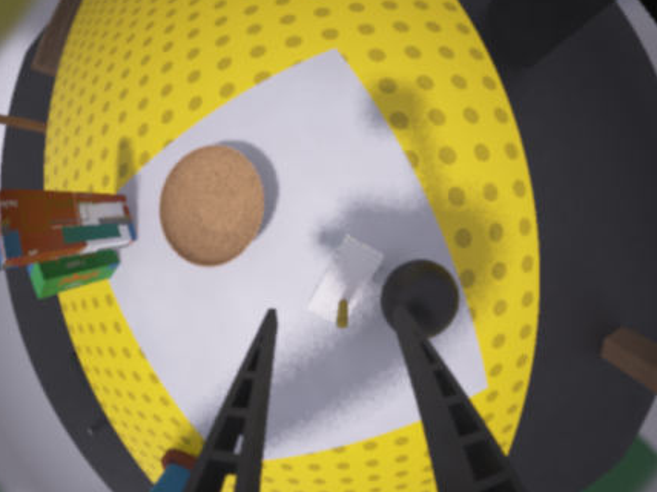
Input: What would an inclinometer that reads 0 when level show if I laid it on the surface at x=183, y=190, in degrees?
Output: 41 degrees.
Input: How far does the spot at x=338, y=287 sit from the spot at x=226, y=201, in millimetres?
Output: 114 mm.
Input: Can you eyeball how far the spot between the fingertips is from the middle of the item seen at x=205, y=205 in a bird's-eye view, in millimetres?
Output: 115 mm.
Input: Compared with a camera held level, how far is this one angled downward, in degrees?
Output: 84 degrees.
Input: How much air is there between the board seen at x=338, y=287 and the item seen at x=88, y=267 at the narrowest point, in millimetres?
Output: 210 mm.
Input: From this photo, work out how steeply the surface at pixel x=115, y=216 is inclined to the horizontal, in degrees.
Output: 90 degrees.
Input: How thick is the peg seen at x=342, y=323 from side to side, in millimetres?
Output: 8 mm.
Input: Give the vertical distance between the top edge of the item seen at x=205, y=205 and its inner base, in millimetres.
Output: 25 mm.
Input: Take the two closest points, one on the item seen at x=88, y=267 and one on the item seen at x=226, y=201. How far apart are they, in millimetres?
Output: 96 mm.
